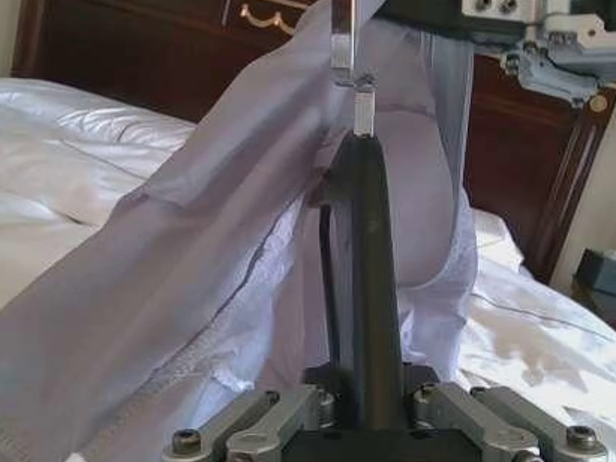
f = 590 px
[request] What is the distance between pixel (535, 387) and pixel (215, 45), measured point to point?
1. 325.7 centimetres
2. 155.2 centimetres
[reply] 2.
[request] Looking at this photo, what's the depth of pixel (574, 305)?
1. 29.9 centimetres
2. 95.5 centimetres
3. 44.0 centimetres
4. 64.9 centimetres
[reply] 2.
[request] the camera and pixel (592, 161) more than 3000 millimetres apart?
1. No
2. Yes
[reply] 1.
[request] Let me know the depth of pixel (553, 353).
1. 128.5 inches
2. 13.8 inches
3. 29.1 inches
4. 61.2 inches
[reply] 3.
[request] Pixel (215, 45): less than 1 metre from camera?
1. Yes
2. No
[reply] 2.
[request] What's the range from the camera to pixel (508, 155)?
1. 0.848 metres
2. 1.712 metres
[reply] 2.
